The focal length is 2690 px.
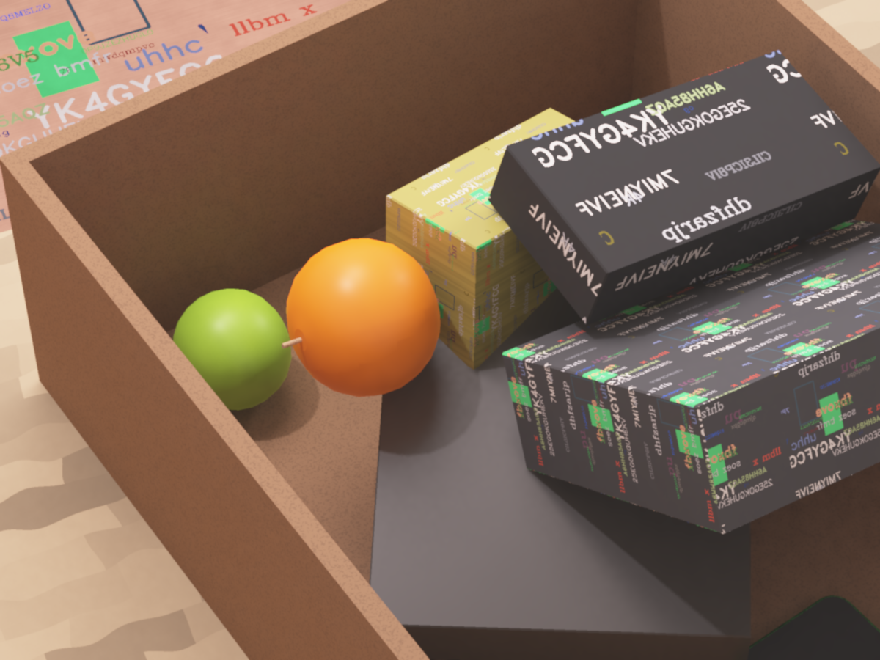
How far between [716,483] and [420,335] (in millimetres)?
185

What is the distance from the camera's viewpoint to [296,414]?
143.5cm

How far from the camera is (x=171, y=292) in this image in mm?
1455

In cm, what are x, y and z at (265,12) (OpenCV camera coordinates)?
(-18.0, -32.6, 276.7)

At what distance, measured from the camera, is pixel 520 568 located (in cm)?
129.8

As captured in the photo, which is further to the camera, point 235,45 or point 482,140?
point 235,45

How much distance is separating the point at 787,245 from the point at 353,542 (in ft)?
0.883

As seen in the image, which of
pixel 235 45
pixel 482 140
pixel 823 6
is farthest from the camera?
pixel 235 45

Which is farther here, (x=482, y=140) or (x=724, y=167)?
(x=482, y=140)

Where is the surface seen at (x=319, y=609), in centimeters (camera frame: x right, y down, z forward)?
(-5.4, 12.4, 119.5)

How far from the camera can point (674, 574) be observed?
4.243 ft

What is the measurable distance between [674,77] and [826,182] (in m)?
0.220

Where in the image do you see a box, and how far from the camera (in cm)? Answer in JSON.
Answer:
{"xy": [681, 185], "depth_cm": 130.6}

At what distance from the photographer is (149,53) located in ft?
8.948

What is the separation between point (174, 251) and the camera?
1.434 m

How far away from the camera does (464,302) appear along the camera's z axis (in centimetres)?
132.9

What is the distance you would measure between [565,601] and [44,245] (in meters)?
0.310

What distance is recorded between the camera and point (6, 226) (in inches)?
101.15
